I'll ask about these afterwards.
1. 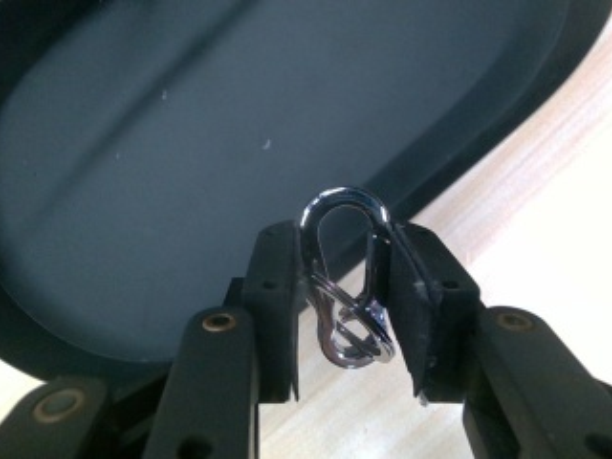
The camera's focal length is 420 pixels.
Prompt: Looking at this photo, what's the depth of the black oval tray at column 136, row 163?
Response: 18.0 centimeters

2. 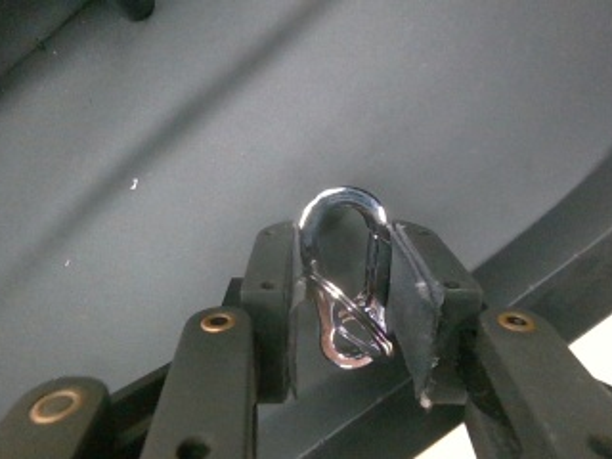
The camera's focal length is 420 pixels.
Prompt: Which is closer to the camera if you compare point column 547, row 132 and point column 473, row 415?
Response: point column 473, row 415

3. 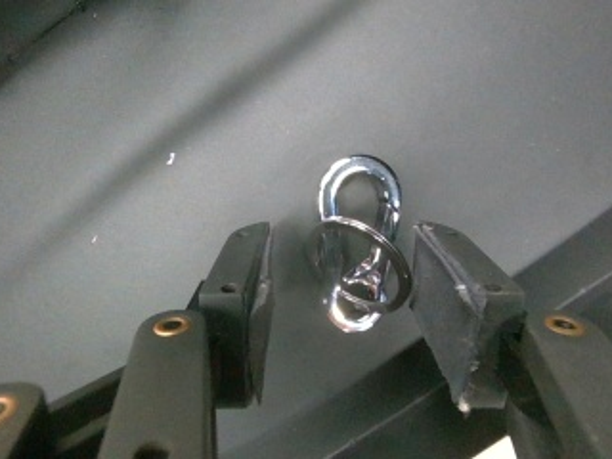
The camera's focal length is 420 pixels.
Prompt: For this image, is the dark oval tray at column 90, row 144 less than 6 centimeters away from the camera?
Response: no

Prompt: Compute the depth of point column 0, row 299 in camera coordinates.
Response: 12.5 centimeters

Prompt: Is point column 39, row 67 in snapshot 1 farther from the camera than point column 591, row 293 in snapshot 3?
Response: yes

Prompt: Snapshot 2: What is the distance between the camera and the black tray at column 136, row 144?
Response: 12.6 centimeters

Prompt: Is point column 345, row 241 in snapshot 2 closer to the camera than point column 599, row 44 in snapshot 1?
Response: yes

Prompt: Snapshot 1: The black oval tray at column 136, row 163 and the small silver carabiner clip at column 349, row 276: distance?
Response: 10.6 centimeters

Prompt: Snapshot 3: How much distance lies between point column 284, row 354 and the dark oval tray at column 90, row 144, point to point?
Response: 8.4 centimeters

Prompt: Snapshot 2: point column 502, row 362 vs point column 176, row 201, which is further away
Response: point column 176, row 201

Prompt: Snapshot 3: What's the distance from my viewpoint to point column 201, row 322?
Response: 6.9 centimeters

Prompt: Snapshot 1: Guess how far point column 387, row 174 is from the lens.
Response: 18.3 centimeters

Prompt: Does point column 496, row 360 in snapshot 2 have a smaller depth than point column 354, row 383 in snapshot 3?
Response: yes

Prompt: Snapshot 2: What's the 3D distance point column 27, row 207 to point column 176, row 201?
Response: 4.7 centimeters

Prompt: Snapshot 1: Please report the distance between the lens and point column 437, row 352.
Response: 7.8 centimeters

